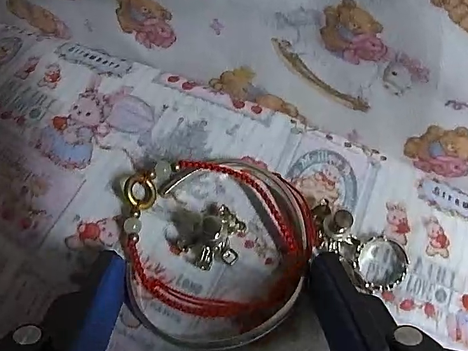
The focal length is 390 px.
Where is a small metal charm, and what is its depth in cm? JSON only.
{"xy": [210, 241], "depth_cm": 12.9}
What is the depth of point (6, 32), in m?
0.19
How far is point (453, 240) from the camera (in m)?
0.13
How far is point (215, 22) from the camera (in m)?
0.14
